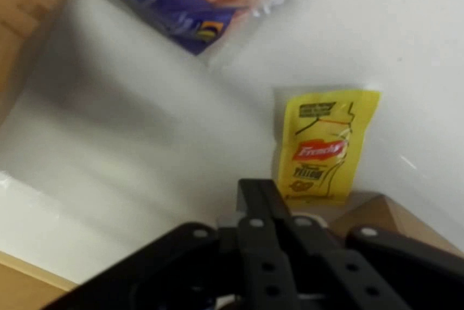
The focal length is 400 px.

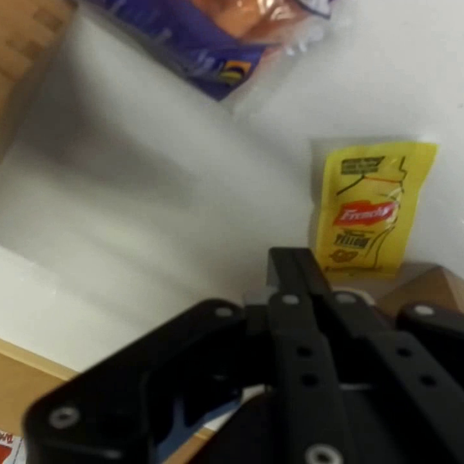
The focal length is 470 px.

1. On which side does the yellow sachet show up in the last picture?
right
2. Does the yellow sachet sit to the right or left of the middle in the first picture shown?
right
